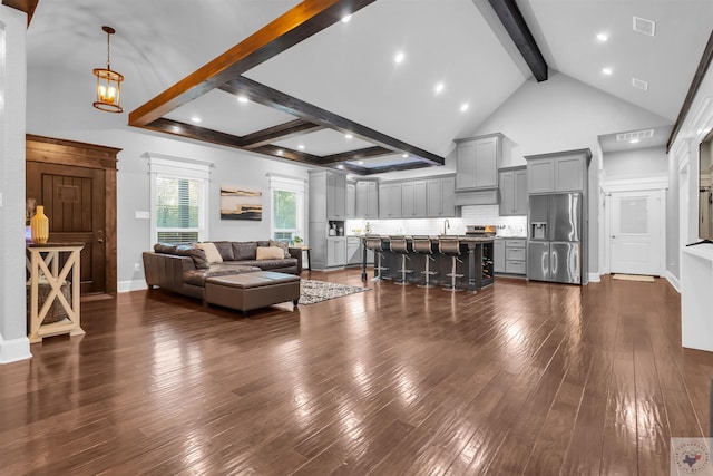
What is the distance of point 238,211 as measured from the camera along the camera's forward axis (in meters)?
7.64

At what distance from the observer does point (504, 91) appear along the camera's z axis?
25.8 feet

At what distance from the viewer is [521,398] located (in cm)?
214

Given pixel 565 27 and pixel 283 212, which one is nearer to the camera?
pixel 565 27

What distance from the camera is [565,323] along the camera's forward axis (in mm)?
3865

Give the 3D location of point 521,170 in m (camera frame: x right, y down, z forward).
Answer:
(3.75, -1.54, 7.80)

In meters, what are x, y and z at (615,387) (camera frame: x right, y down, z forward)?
(1.72, 0.99, 2.29)

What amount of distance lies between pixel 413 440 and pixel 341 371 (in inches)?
36.7

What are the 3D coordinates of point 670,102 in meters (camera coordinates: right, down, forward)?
(5.03, -2.18, 5.52)

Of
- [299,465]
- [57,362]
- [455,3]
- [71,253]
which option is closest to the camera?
[299,465]

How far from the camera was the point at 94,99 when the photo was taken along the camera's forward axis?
5.54m

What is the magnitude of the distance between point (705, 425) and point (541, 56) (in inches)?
286

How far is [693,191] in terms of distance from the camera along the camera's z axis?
461 centimetres

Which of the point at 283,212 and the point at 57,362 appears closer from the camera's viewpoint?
the point at 57,362

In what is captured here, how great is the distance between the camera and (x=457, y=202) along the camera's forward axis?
879cm

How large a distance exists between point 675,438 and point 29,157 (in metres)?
7.32

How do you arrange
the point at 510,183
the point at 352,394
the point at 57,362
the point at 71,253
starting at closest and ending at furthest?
the point at 352,394
the point at 57,362
the point at 71,253
the point at 510,183

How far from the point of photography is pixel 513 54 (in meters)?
6.79

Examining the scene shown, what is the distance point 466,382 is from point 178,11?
4735 millimetres

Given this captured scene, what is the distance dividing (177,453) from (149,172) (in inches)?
230

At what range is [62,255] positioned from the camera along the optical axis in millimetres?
5180

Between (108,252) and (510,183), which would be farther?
(510,183)

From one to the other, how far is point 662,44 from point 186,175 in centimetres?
758
